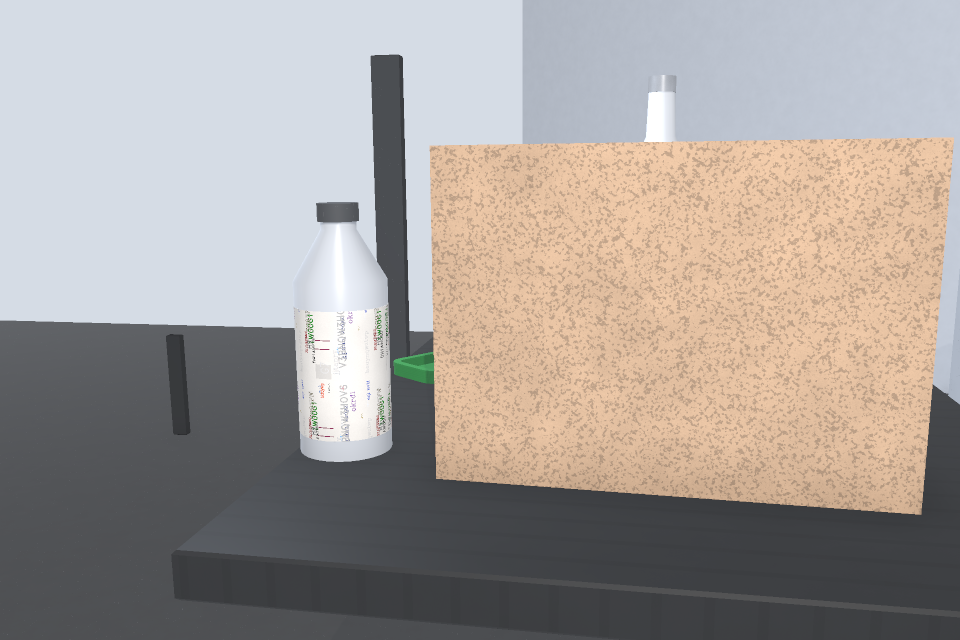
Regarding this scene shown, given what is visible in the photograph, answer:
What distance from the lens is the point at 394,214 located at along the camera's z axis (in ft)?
13.574

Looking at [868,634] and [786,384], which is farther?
[786,384]

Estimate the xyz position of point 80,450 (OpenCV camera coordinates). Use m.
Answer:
(-1.523, 0.497, 3.242)

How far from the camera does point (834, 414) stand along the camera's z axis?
20.00 inches

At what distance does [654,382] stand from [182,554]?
0.293 m

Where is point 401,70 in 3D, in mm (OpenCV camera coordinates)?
(-373, -1187, 4046)

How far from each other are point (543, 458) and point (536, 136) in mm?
5784

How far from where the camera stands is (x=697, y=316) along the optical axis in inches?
20.30

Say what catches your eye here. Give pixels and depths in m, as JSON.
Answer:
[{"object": "bottle", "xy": [342, 343], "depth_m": 0.593}]

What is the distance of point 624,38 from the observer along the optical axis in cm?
533.7

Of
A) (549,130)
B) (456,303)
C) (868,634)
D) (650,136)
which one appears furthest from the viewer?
(549,130)

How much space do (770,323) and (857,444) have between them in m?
0.089

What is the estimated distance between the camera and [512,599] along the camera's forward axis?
0.436 m

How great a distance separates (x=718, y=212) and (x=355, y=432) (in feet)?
0.951

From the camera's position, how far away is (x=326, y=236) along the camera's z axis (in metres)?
0.599

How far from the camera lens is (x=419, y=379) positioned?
0.831 metres

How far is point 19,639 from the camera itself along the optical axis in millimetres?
1939

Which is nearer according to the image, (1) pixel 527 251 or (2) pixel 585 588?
(2) pixel 585 588
